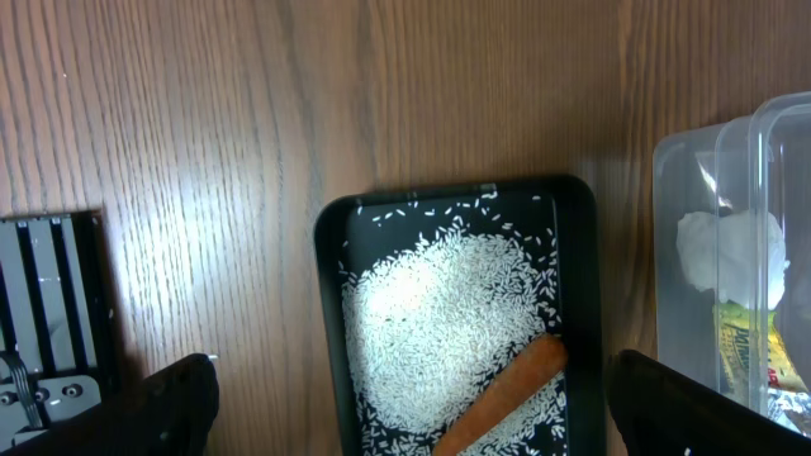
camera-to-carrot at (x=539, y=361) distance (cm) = 30.0
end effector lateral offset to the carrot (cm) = right by 9.6
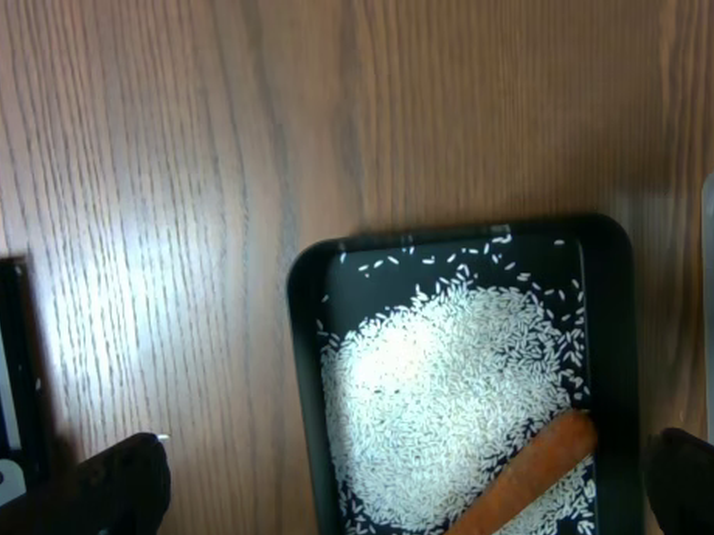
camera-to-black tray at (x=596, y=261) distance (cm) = 30.5
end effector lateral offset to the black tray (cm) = right by 11.8
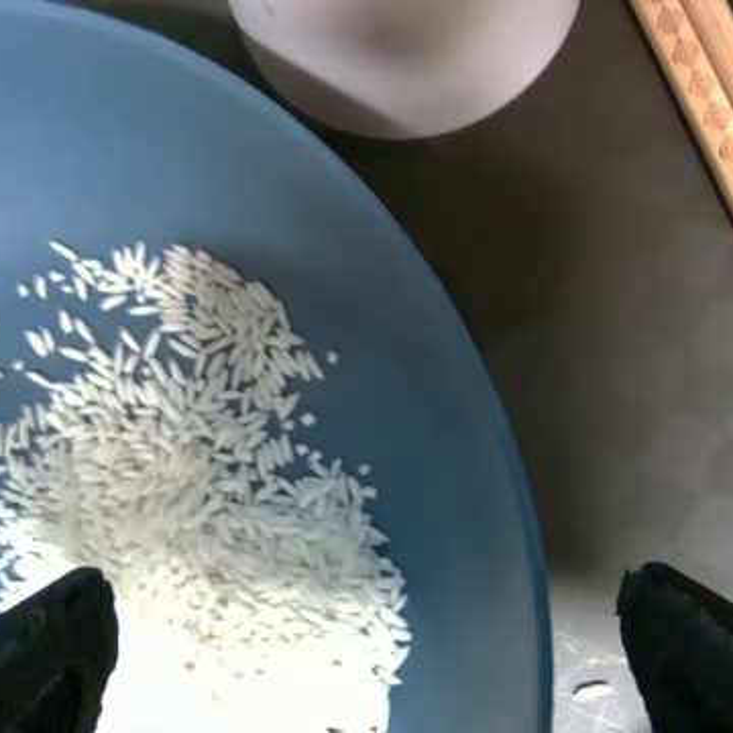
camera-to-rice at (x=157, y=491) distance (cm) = 14.1
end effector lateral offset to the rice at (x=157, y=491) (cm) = left by 4.3
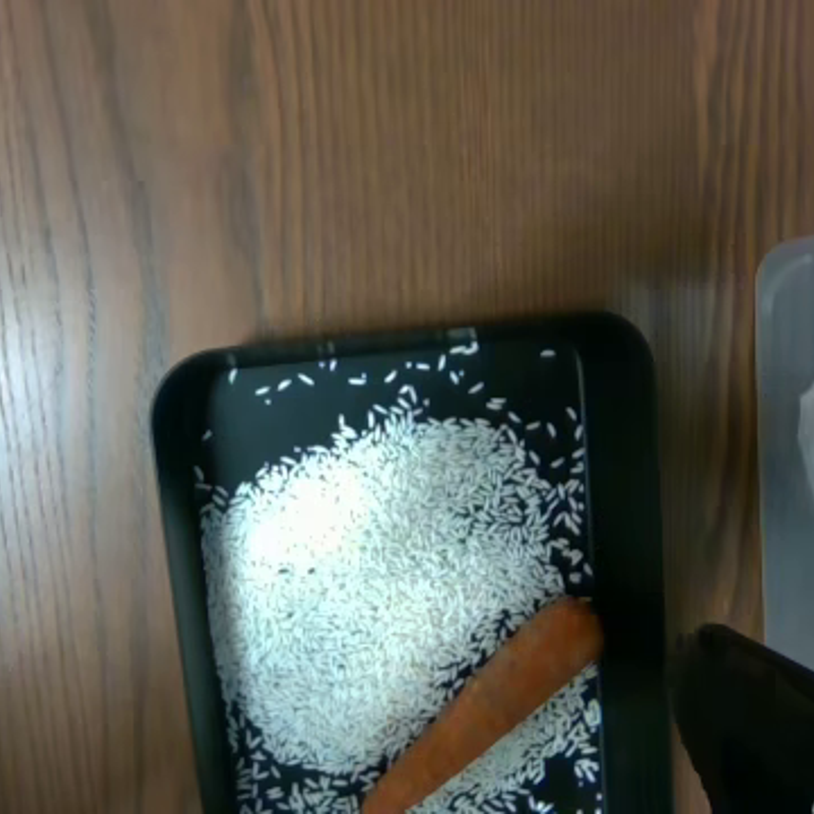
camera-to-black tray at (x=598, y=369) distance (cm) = 30.4
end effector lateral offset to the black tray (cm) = right by 11.5
